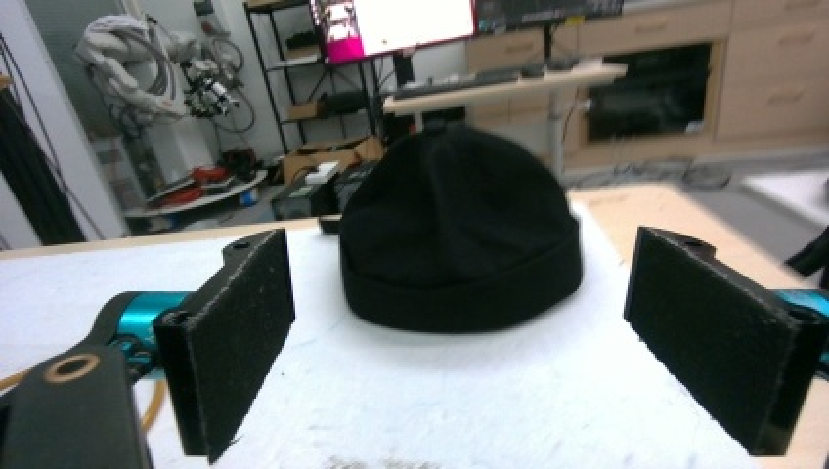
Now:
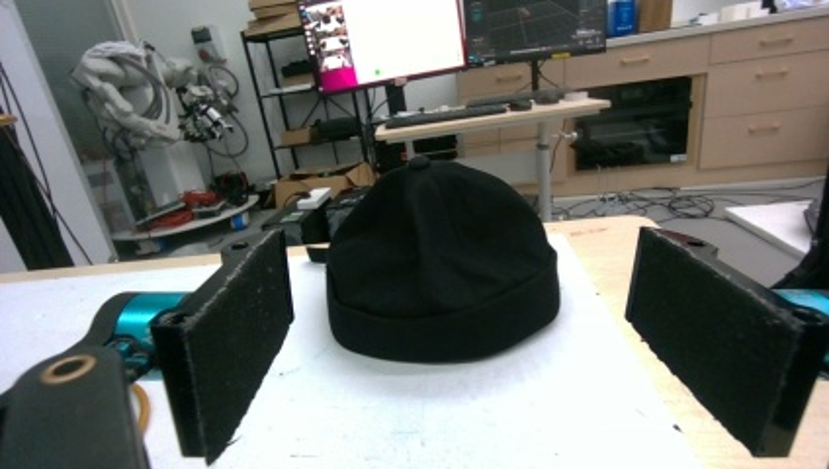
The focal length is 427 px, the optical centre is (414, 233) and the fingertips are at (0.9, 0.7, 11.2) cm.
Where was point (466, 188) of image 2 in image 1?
[484, 154]
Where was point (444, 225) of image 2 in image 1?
[462, 193]
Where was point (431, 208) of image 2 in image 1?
[448, 174]
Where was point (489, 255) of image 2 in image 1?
[510, 222]
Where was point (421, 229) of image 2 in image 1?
[439, 197]
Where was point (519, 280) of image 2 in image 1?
[541, 248]
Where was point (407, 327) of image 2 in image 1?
[426, 297]
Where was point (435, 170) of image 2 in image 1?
[451, 136]
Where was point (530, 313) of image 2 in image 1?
[554, 282]
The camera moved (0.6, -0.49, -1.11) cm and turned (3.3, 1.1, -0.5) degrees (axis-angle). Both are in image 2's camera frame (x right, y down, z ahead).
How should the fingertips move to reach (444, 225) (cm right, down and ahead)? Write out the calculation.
In image 1: (462, 193)
Lens distortion: small
With the camera's turn undone = (462, 193) rotated by (-3.3, -1.1, 0.5) degrees = (454, 218)
Parallax in x = 454 - 444 = 10 px
Pixels from centre = 454 - 414 = 40 px
Depth = (focal length × move right - pixels from centre × move ahead) / parallax = (427 × 0.6 - 40 × (-1.11)) / 10 = (256.2 - (-44.4)) / 10 = 300.6 / 10 = 30.1 cm
Right of the camera = (x - centre x) × depth / focal length = (444 - 414) × 30.1 / 427 = 2.1 cm
Down from the camera = (y - centre y) × depth / focal length = (225 - 233) × 30.1 / 427 = -0.6 cm
From the fingertips = (right, down, depth) - fingertips = (2.1, -0.6, 30.1) - (0.9, 0.7, 11.2) = (1.2, -1.3, 18.9) cm
Between the fingers? no
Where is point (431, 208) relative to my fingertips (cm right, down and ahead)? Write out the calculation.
In image 1: (448, 174)
Lens distortion: small
With the camera's turn undone = (448, 174) rotated by (-3.3, -1.1, 0.5) degrees = (440, 199)
Parallax in x = 440 - 431 = 9 px, too small to triangulate
Depth by eye ≈ 29.5 cm
Right of the camera = (x - centre x) × depth / focal length = (431 - 414) × 29.5 / 427 = 1.2 cm
Down from the camera = (y - centre y) × depth / focal length = (208 - 233) × 29.5 / 427 = -1.7 cm
From the fingertips = (right, down, depth) - fingertips = (1.2, -1.7, 29.5) - (0.9, 0.7, 11.2) = (0.3, -2.4, 18.3) cm
Between the fingers? no
